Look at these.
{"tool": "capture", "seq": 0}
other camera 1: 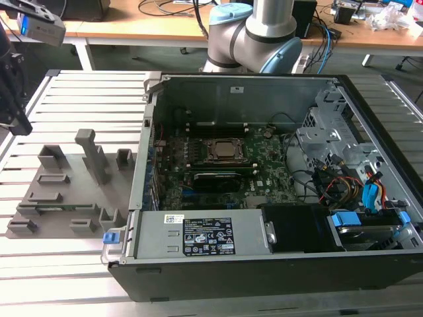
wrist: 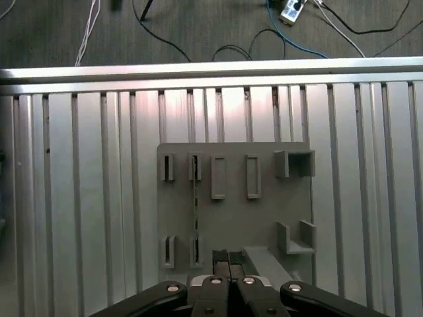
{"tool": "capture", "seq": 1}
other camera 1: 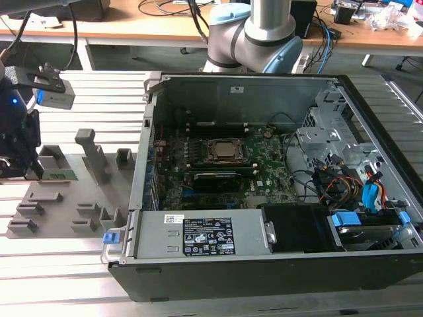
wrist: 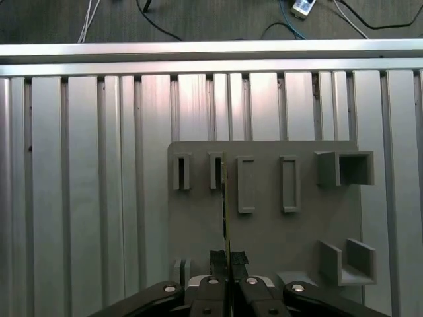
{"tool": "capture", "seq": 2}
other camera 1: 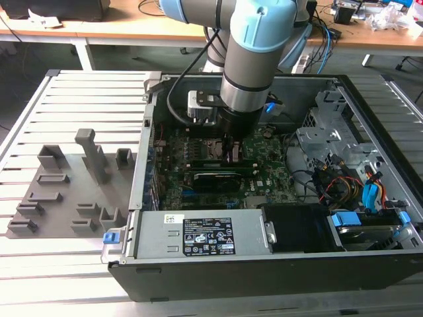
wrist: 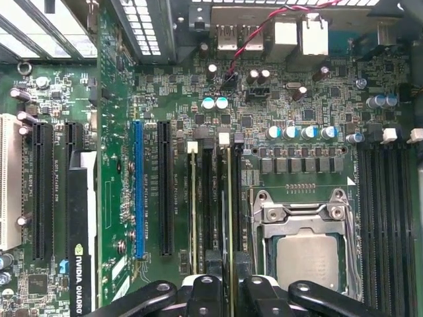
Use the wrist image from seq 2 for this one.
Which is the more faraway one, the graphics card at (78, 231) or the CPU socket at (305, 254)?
the CPU socket

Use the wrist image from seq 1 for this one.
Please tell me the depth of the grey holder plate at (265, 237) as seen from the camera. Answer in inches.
about 11.0 in

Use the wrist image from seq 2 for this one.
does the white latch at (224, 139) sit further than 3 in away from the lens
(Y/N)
Y

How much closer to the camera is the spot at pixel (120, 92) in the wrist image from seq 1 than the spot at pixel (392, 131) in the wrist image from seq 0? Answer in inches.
3.2 in

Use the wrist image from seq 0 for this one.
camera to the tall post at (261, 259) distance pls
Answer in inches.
about 12.0 in

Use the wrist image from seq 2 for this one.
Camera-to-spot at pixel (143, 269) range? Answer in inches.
about 7.0 in

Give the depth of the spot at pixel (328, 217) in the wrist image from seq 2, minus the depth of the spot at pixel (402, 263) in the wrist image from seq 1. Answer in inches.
-4.1 in

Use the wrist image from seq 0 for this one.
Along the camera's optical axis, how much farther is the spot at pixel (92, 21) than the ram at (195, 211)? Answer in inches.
about 33.6 in

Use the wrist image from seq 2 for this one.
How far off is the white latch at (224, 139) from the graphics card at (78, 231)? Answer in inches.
about 3.8 in

